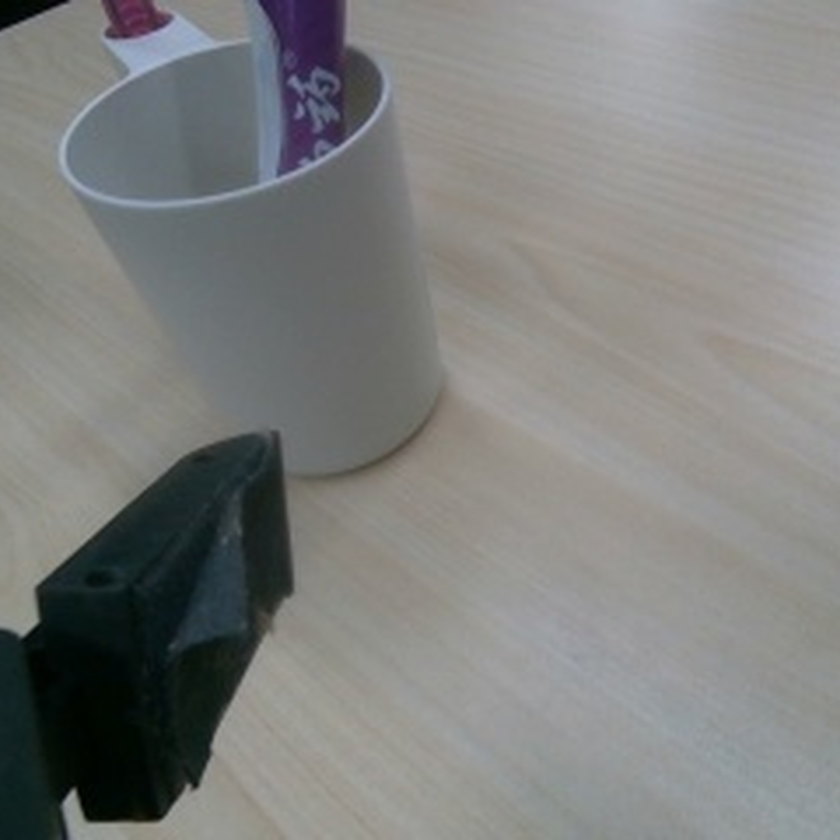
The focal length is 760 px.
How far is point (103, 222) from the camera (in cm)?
16.1
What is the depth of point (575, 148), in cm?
32.9
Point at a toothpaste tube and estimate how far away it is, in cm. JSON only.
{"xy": [299, 40], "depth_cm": 16.4}
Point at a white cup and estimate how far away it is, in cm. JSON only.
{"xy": [274, 267], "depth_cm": 16.7}
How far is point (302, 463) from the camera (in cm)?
22.0
